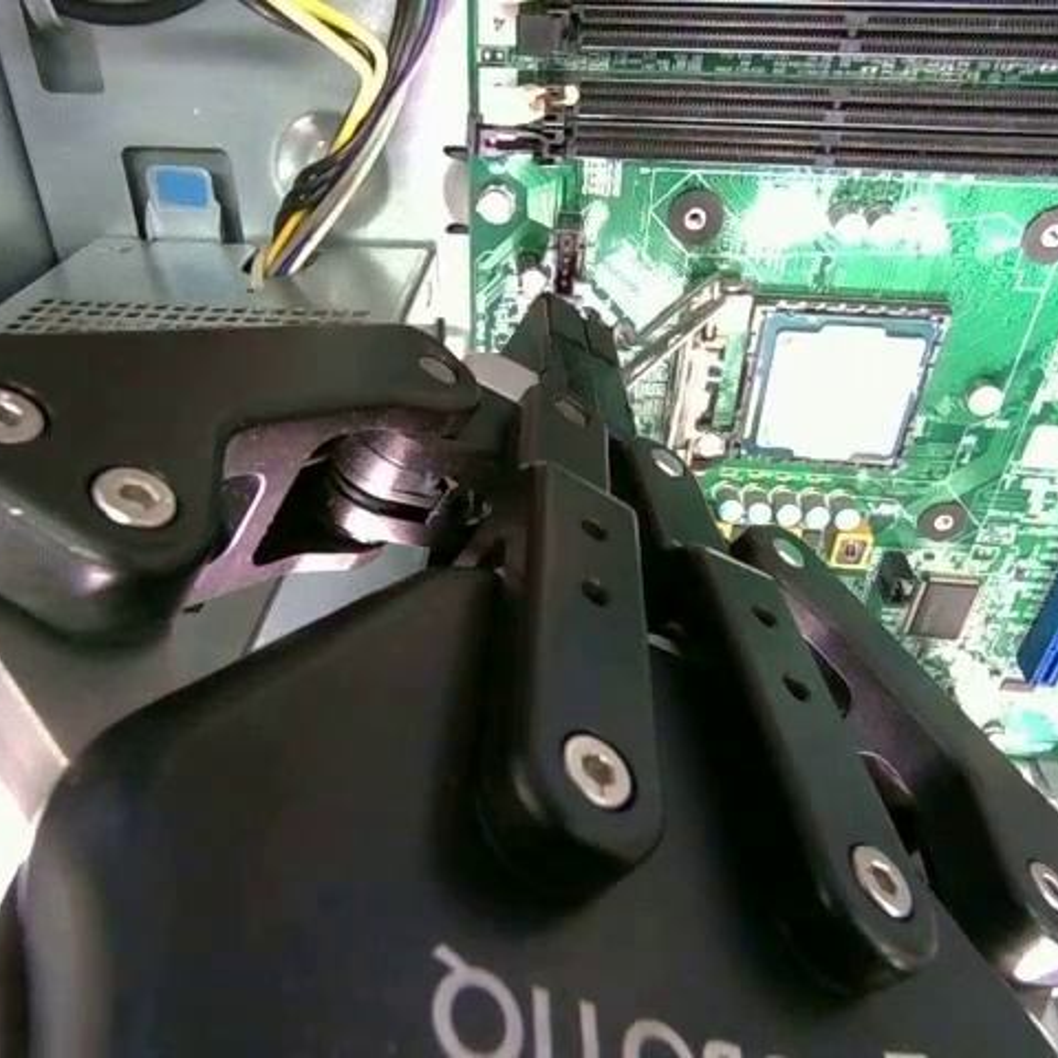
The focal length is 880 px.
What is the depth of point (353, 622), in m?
0.081
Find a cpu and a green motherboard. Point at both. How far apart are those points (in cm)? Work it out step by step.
Cpu: at (840, 386), depth: about 20.3 cm
Green motherboard: at (1023, 245), depth: about 18.5 cm
Offset across the image: about 4.3 cm
Depth offset = 20.3 - 18.5 = 1.8 cm
Total distance = sqrt(offset across the image^2 + depth offset^2) = sqrt(4.3^2 + 1.8^2) = 4.7 cm
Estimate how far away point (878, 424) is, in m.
0.208
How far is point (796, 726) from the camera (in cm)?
8.6
